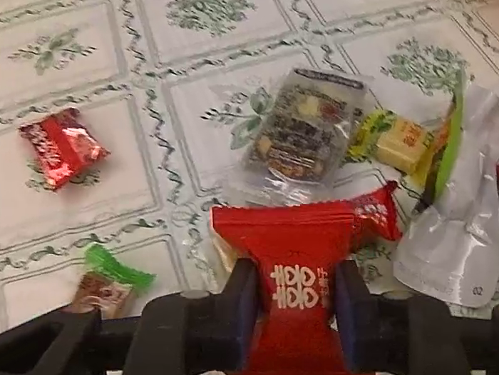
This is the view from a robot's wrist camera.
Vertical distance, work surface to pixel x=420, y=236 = 20 millimeters
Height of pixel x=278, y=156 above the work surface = 20 millimeters
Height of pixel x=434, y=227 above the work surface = 21 millimeters
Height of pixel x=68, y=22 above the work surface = 0 millimeters
